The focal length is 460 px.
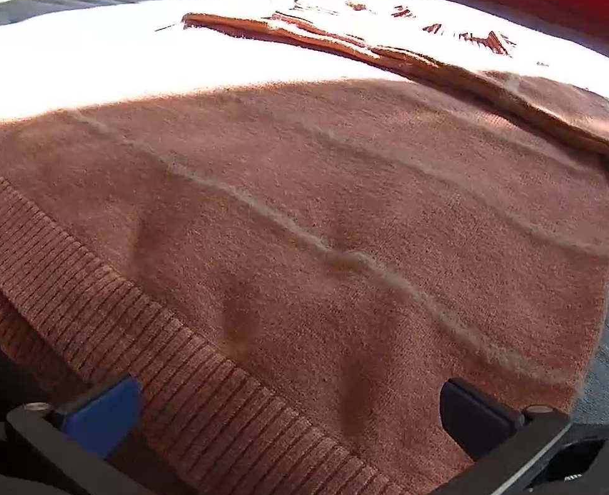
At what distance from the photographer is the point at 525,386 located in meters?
0.185

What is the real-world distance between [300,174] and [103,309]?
13.6 centimetres

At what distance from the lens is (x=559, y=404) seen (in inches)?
6.97

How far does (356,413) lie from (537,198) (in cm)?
18.8

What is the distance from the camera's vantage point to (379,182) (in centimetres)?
27.1

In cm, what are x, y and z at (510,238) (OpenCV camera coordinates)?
(11.6, -0.6, 24.7)

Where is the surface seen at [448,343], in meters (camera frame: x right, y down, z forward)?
(0.065, 0.042, 0.200)

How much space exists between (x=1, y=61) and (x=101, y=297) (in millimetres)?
408

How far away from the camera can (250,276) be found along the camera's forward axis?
0.221 m

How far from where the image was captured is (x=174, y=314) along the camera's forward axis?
0.677 ft

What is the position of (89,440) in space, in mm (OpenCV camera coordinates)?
(-47, 42, 88)

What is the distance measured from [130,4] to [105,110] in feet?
1.171

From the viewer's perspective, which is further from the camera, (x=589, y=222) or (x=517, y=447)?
(x=589, y=222)

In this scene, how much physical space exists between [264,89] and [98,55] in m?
0.203

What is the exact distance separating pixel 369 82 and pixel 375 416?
0.907ft

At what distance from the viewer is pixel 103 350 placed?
0.196 m

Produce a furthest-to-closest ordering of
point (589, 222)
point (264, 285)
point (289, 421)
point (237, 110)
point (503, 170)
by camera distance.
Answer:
point (237, 110) → point (503, 170) → point (589, 222) → point (264, 285) → point (289, 421)

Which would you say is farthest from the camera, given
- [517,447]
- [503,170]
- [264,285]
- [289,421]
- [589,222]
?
[503,170]

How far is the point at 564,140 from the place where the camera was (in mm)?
326

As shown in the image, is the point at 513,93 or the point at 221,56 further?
the point at 221,56

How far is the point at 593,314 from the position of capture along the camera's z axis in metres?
0.208

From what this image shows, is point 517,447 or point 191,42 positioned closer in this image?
point 517,447

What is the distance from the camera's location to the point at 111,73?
0.377 metres
